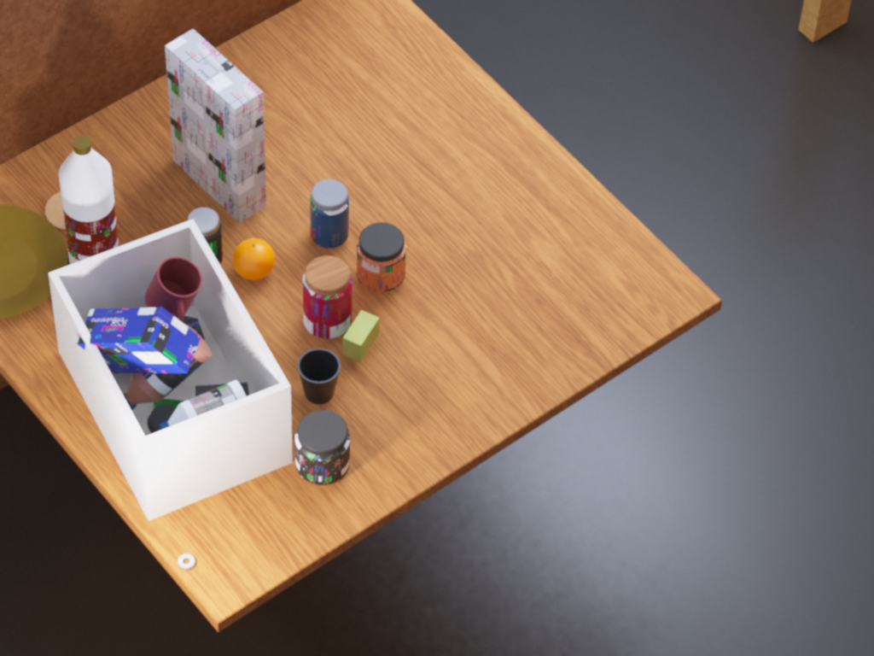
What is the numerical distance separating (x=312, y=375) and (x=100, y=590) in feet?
2.522

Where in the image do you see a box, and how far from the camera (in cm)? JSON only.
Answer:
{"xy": [217, 125], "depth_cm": 488.5}

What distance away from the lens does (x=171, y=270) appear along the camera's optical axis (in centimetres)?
472.2

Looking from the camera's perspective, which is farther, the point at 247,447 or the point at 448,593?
the point at 448,593

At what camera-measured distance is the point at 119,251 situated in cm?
471.7

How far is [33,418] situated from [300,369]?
967 millimetres

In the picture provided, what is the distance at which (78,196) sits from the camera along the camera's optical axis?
4782 millimetres

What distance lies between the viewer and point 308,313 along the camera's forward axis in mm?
4853

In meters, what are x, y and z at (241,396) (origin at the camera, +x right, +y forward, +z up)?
(-0.315, 4.581, -0.110)

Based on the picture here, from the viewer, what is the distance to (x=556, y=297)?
16.280 ft

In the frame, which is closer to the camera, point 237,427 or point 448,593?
point 237,427

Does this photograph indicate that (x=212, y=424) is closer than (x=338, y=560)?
Yes

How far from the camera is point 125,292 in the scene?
4804mm

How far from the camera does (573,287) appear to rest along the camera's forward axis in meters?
4.977

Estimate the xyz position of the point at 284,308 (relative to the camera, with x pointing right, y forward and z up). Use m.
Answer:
(-0.264, 4.931, 0.033)

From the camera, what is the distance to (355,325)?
15.923 feet

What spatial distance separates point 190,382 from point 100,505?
0.692 metres

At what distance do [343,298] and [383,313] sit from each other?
137 millimetres
